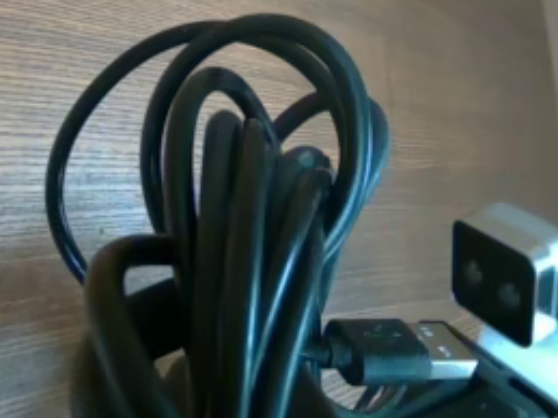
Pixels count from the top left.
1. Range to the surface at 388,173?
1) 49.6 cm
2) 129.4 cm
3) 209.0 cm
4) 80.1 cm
1)
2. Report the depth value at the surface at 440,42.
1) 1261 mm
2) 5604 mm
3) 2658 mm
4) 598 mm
4)
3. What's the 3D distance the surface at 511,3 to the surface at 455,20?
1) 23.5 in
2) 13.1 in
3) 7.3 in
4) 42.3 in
3)
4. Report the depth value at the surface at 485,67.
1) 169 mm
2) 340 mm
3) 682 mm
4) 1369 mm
3)
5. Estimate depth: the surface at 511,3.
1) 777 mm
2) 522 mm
1)
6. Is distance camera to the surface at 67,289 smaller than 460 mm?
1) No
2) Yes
2)
